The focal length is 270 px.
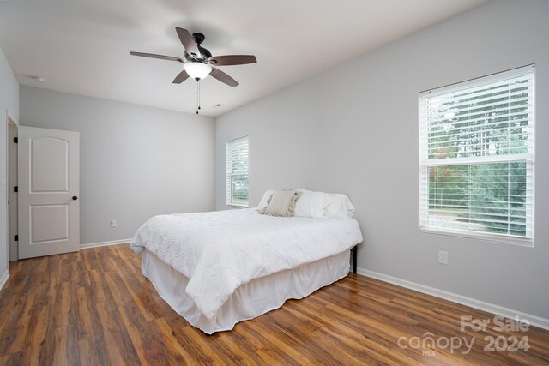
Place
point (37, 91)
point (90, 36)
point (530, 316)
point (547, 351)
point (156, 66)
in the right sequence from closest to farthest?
1. point (547, 351)
2. point (530, 316)
3. point (90, 36)
4. point (156, 66)
5. point (37, 91)

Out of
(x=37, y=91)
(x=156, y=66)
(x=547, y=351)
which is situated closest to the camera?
(x=547, y=351)

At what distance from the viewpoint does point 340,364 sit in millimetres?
1656

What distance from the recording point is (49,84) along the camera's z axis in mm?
4113

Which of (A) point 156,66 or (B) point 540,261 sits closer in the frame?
(B) point 540,261

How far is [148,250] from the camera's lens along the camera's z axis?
3.06 meters

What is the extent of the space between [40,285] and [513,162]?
479 cm

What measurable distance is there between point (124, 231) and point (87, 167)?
1.31 metres

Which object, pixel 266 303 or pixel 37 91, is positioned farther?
pixel 37 91

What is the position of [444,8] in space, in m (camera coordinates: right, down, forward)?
(1.52, -1.56, 2.38)

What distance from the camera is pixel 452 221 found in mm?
2586

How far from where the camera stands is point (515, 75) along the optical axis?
219 centimetres

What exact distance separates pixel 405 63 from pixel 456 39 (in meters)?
0.48

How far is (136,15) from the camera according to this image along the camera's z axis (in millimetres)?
2453

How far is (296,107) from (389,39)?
5.24 feet

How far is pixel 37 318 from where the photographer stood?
223 centimetres

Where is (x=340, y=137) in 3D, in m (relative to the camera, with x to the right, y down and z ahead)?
(0.87, -0.60, 3.51)

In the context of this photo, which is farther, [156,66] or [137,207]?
[137,207]

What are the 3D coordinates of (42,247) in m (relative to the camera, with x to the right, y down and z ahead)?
(-3.58, 0.99, 4.11)

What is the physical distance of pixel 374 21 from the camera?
259 centimetres

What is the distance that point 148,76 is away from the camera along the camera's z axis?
384 centimetres

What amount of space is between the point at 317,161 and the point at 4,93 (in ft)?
13.0

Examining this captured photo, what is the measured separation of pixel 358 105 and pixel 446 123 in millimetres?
1020
